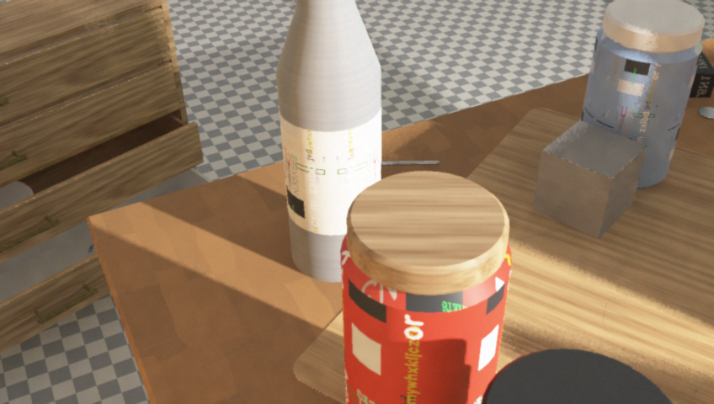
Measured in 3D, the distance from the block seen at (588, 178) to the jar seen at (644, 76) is 8 cm.
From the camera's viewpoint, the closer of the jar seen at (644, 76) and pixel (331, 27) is pixel (331, 27).
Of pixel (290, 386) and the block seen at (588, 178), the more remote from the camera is the block seen at (588, 178).
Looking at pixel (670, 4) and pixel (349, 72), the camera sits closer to pixel (349, 72).
